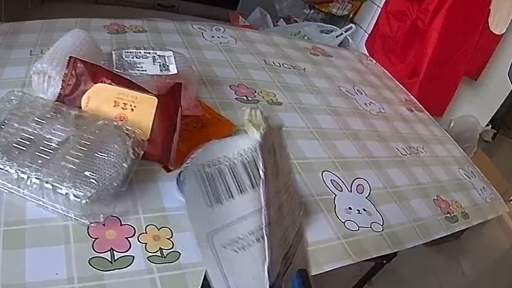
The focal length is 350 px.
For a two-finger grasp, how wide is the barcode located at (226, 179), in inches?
0.5 inches.
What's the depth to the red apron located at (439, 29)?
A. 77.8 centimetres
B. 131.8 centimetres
A. 77.8 centimetres
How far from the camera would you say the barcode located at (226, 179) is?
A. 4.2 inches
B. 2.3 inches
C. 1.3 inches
A. 4.2 inches
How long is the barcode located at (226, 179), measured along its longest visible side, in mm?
19 millimetres.
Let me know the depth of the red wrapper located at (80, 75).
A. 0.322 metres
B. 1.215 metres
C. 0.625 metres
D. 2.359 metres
A. 0.322 metres
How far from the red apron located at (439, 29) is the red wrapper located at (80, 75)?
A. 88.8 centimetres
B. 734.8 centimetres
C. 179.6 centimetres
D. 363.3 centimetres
A. 88.8 centimetres
